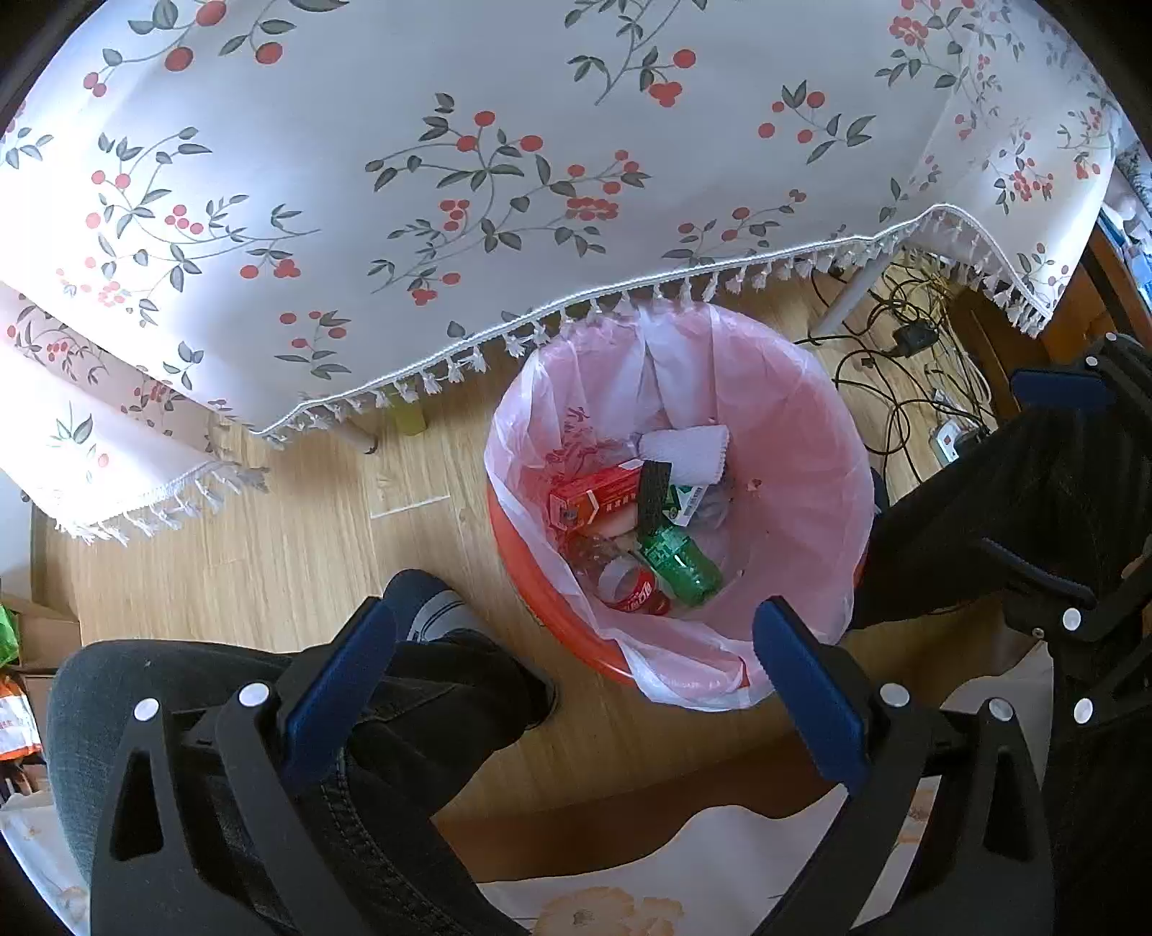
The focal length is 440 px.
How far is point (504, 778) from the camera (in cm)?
50.4
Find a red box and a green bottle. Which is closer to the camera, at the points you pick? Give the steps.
Red box: pixel (585, 498), depth: about 45.7 cm
Green bottle: pixel (669, 551), depth: about 51.2 cm
Depths: 45.7 < 51.2
Closer to the camera: red box
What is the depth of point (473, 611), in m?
0.53
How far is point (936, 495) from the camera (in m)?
0.32
